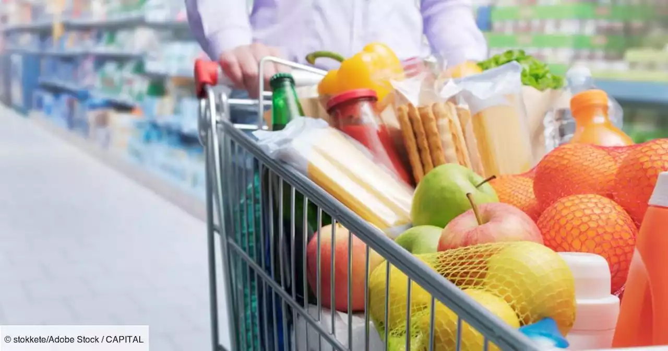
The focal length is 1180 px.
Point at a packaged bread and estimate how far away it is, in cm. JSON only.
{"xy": [343, 171], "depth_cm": 114.0}
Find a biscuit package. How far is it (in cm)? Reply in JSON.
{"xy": [434, 126], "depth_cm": 118.6}
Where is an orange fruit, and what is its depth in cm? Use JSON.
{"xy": [591, 231], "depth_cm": 97.2}
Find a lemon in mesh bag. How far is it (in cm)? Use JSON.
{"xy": [484, 283], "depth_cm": 89.8}
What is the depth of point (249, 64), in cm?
130.7
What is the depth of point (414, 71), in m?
1.309
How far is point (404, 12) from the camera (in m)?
1.624
